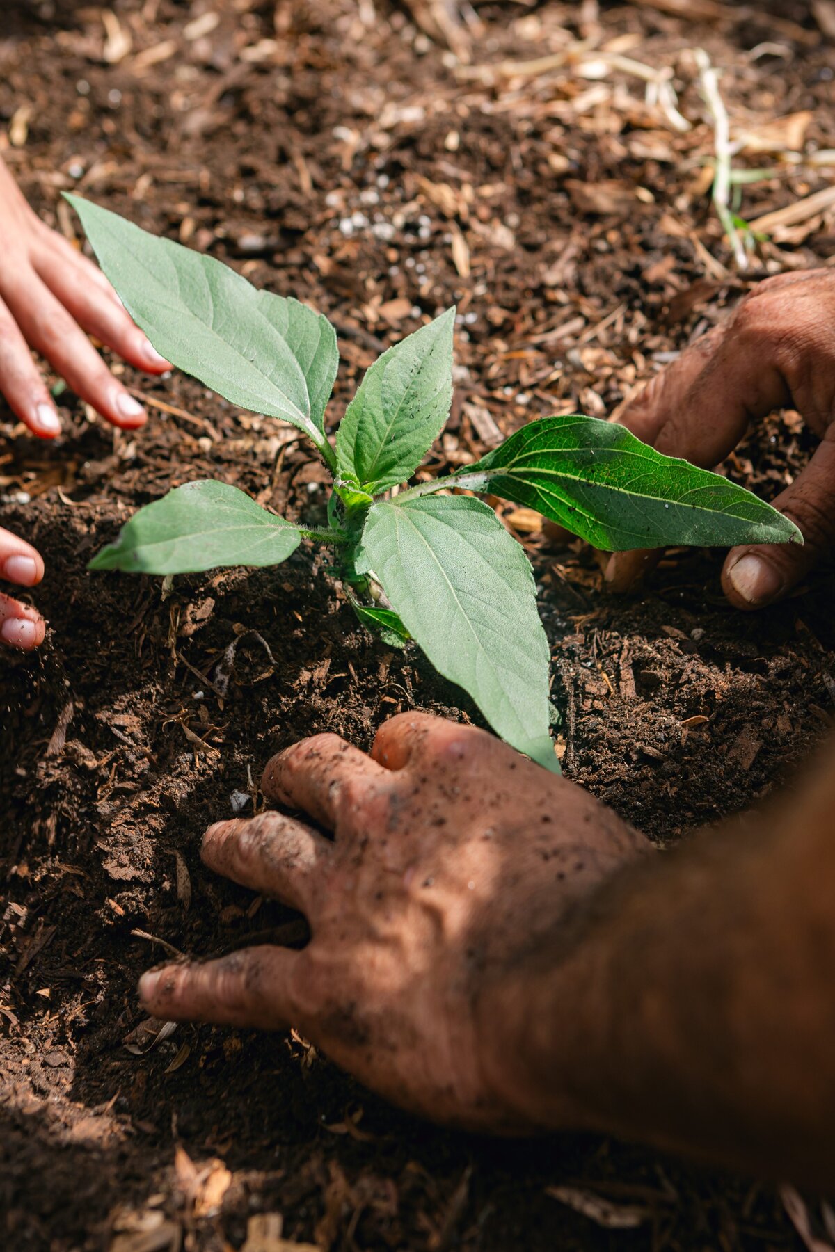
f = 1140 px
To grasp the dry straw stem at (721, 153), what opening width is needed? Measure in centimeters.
Approximately 0.6 cm
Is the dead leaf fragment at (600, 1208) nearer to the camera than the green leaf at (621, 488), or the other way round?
The dead leaf fragment
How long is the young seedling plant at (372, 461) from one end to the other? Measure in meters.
Approximately 0.212 m
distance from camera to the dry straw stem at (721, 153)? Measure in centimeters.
Approximately 46.9 cm
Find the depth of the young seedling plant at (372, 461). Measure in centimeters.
Approximately 31.0 cm
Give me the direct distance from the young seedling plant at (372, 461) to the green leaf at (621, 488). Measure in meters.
Approximately 0.067 m
